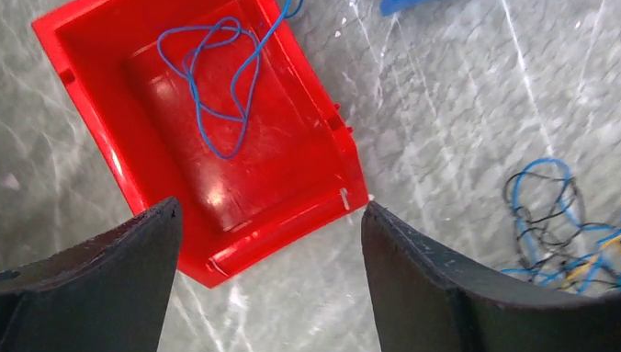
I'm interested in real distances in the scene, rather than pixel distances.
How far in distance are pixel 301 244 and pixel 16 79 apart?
237 millimetres

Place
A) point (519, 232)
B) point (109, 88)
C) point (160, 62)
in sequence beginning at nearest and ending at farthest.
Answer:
point (109, 88)
point (160, 62)
point (519, 232)

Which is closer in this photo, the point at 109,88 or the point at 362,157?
the point at 109,88

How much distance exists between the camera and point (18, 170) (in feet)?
0.891

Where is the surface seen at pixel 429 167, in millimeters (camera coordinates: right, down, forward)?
(87, -6, 296)

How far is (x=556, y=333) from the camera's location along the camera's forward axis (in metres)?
0.049

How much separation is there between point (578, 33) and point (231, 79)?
25.9cm

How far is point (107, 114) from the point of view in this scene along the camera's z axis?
0.210 m

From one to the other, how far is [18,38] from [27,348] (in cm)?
29.3

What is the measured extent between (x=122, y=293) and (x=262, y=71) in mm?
212

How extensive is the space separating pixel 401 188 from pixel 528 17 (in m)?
0.158

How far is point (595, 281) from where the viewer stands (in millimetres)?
311

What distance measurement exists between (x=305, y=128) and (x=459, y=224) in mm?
135

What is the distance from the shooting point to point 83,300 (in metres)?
0.077

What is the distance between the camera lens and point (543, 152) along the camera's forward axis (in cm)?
30.2

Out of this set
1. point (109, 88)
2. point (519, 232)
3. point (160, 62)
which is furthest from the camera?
point (519, 232)

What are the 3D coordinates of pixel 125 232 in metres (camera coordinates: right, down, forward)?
(-0.050, 0.015, 0.104)

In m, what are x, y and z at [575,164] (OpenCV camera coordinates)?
(0.198, -0.009, 0.305)

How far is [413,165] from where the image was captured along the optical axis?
0.968 ft

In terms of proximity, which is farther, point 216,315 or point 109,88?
point 216,315

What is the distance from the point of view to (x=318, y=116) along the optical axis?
21.2 cm

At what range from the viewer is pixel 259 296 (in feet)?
0.954

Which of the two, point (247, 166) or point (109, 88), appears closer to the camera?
point (109, 88)
